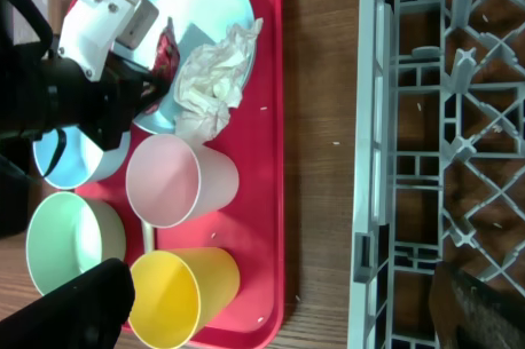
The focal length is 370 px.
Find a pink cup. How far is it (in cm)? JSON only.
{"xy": [182, 175], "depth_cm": 35.8}
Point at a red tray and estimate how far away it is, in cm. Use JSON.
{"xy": [247, 224], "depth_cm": 35.9}
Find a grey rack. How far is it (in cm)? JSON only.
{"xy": [374, 292], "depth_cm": 22.5}
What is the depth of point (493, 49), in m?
0.257
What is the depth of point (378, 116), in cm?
24.3
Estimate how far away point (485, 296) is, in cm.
7.1
